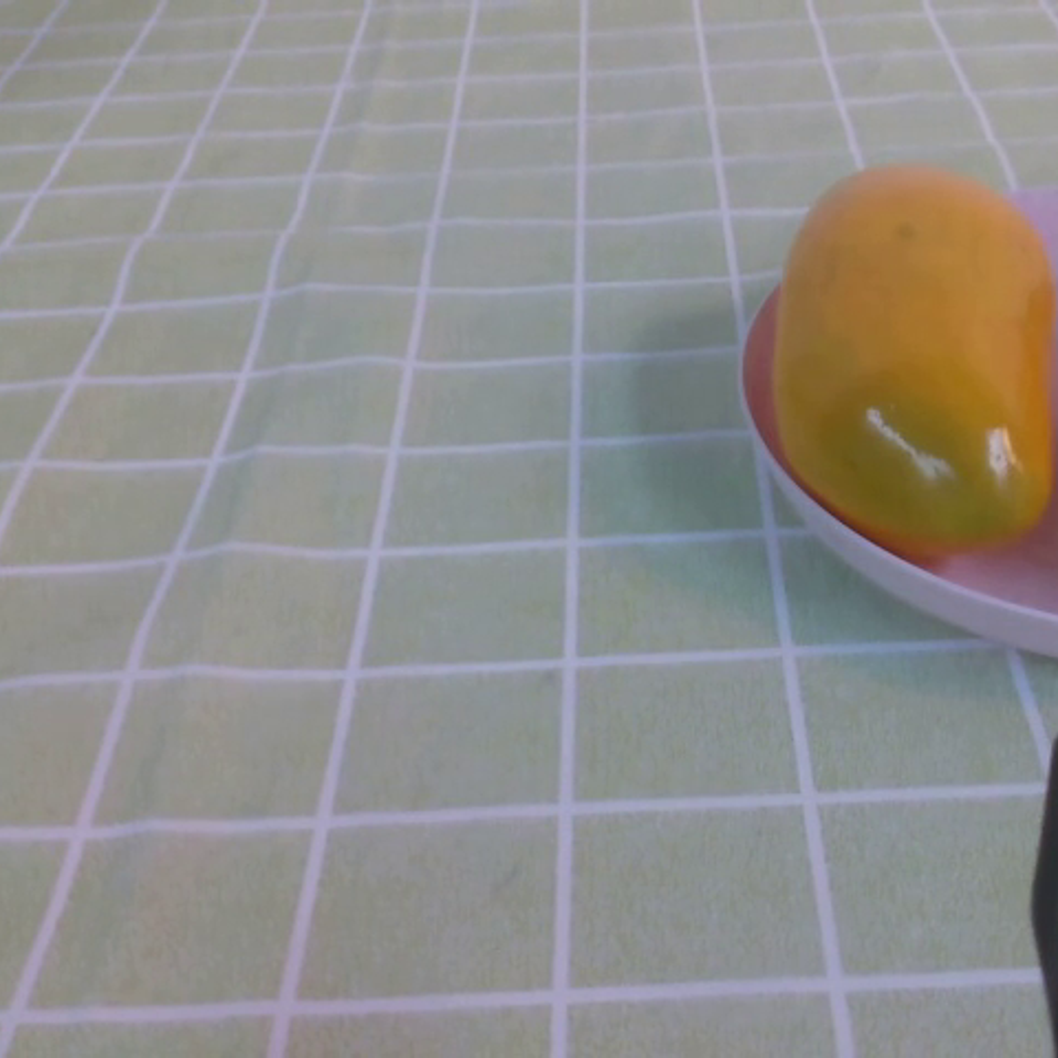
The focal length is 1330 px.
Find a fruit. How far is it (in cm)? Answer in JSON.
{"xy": [918, 296], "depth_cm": 29.1}
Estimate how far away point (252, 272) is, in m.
0.423
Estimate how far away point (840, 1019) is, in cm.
22.6
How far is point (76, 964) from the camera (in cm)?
24.3
